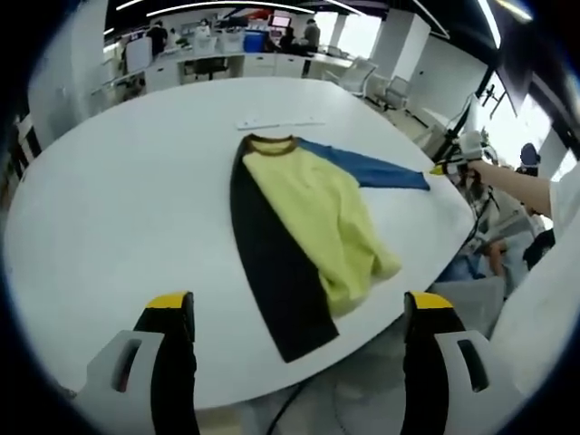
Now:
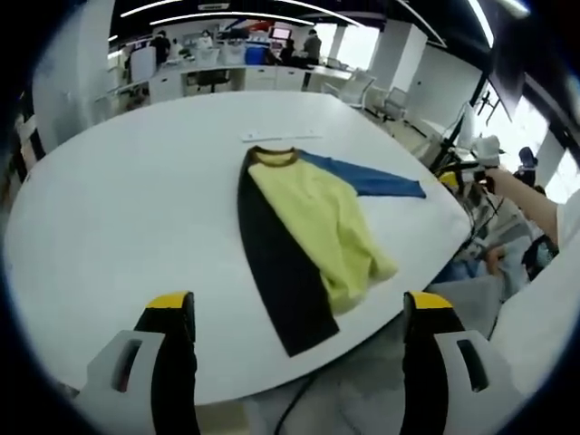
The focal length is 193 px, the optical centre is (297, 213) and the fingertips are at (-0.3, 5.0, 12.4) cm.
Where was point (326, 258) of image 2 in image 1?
[325, 256]
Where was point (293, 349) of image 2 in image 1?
[289, 354]
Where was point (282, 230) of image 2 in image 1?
[277, 224]
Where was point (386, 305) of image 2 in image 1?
[388, 307]
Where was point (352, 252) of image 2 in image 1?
[354, 249]
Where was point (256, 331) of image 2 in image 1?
[252, 334]
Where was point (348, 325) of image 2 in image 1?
[347, 329]
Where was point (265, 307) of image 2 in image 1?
[259, 309]
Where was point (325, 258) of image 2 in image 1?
[324, 256]
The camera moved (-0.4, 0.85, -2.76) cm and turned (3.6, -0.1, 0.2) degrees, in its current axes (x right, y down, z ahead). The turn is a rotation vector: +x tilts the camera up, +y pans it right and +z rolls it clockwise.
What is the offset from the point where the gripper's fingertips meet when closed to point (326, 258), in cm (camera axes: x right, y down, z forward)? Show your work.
In image 1: (325, 256)
Lens distortion: small
Without the rotation = (325, 256) rotated by (-3.6, 0.1, -0.2) degrees = (326, 269)
Shift in y = 269 - 258 = 11 px
Pixels from centre = 269 - 213 = 56 px
Depth = (focal length · move down - pixels from centre · move ahead) / shift = (193 · 0.85 - 56 · (-2.76)) / 11 = (164.05 - (-154.56)) / 11 = 318.61 / 11 = 29.0 cm
Right of the camera ≈ 4.5 cm
Down from the camera ≈ 7.0 cm
Offset = (right, down, depth) - fingertips = (4.5, 7.0, 29.0) - (-0.3, 5.0, 12.4) = (4.8, 2.0, 16.6) cm
Is that point where the fingertips would close? no
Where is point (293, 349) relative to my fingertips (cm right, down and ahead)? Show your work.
In image 1: (289, 354)
Lens distortion: too large to triangulate
Depth ≈ 22.4 cm
Right of the camera ≈ -0.6 cm
Down from the camera ≈ 19.3 cm
Offset = (right, down, depth) - fingertips = (-0.6, 19.3, 22.4) - (-0.3, 5.0, 12.4) = (-0.3, 14.3, 10.0) cm
Is that point where the fingertips would close? no
